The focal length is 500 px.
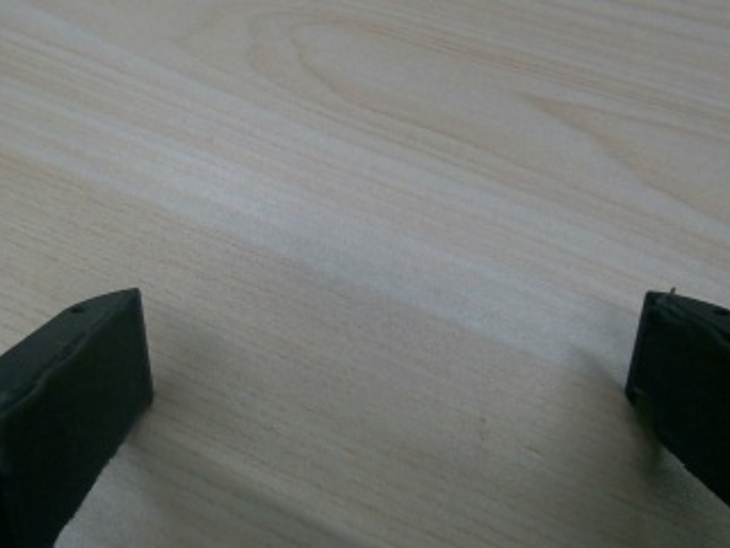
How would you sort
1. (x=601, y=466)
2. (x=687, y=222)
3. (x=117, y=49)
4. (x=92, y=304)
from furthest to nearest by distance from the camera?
1. (x=117, y=49)
2. (x=687, y=222)
3. (x=601, y=466)
4. (x=92, y=304)

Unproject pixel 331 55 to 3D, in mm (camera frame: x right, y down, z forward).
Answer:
(-10, -62, 141)

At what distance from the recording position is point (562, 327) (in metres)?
0.106

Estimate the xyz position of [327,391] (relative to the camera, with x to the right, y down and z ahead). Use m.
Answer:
(-0.008, 0.023, 0.098)

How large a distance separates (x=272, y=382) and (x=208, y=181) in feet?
0.174

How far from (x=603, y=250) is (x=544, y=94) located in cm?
4.9

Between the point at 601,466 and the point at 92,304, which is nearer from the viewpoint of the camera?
the point at 92,304

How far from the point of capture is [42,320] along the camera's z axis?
0.334 ft

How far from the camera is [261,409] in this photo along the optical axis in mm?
96

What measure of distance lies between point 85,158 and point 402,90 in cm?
8.5

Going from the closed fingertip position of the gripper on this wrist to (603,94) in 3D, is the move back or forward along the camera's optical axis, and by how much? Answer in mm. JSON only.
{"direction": "forward", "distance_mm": 25}

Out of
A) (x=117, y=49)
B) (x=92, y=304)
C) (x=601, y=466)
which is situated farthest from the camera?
(x=117, y=49)

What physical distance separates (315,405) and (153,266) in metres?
0.048

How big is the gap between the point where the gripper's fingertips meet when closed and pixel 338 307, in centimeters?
1.2

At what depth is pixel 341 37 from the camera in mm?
145

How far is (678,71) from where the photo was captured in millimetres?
142

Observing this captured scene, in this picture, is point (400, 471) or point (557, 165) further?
point (557, 165)

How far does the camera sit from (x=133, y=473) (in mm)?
90

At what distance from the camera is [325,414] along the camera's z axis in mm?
96

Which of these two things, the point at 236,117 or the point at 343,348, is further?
the point at 236,117

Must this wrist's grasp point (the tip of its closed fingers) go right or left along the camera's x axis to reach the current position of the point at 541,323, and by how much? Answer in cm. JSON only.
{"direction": "right", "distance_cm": 3.3}

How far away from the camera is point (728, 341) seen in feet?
0.226

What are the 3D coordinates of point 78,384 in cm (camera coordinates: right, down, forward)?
(-3.8, 1.5, 6.3)

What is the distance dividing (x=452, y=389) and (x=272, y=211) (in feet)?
0.187

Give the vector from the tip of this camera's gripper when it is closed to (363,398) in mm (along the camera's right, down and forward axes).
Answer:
(-4, 18, -15)

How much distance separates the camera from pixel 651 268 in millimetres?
113

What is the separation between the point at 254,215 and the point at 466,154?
0.055 m
